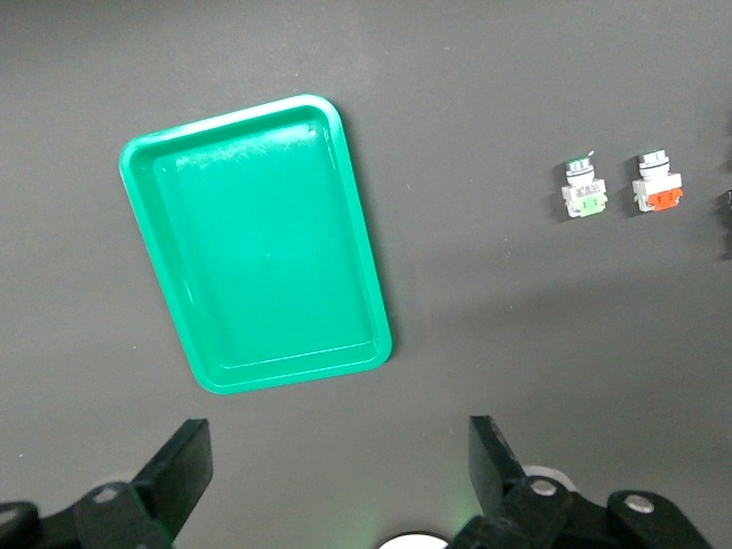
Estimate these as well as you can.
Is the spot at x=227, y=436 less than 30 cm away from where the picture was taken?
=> no
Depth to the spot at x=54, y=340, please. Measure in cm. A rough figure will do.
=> 61 cm
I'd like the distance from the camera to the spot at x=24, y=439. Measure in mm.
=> 660 mm
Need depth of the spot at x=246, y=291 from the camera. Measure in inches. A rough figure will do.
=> 22 in
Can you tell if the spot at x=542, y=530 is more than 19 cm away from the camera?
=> no
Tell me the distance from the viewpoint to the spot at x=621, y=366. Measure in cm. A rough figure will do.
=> 56 cm
